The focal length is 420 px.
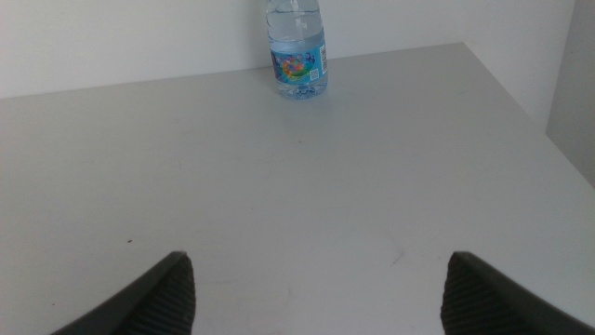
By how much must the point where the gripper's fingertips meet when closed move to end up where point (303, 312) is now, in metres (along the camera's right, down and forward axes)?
(-0.003, 0.062, 0.154)

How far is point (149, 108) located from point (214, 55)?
12.7 cm

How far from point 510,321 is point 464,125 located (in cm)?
37.2

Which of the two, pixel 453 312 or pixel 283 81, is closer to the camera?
pixel 453 312

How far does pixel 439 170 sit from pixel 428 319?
6.01 inches

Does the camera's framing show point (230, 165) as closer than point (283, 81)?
Yes

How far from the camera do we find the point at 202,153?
0.444 m

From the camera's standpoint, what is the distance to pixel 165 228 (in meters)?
0.354

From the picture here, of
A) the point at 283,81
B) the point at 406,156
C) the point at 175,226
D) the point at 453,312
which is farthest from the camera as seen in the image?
the point at 283,81

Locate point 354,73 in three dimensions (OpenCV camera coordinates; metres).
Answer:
(0.076, -0.123, 0.560)

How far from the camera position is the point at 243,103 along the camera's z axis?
52.8 cm

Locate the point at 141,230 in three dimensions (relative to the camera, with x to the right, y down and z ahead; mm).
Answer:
(-131, 54, 356)

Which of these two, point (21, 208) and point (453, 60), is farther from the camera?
point (453, 60)

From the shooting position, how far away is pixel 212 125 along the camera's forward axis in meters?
0.492

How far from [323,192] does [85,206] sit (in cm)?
22.3

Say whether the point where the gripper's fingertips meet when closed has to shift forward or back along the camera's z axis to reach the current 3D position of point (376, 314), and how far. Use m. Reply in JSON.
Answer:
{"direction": "forward", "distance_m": 0.147}

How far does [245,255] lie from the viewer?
318mm

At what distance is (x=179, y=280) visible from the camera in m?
0.104

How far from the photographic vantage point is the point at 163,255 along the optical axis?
0.329 meters

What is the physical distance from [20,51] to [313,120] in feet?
1.462

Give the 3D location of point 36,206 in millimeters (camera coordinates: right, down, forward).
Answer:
(-249, 38, 404)

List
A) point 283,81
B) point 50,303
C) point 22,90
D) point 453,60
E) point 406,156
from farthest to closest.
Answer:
1. point 22,90
2. point 453,60
3. point 283,81
4. point 406,156
5. point 50,303

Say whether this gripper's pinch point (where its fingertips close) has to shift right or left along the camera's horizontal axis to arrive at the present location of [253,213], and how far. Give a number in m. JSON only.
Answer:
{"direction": "left", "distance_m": 0.044}

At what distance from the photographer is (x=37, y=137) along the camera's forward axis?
521 mm

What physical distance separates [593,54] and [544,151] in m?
0.290

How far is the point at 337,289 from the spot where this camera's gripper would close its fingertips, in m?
0.174

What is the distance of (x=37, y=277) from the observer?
326mm
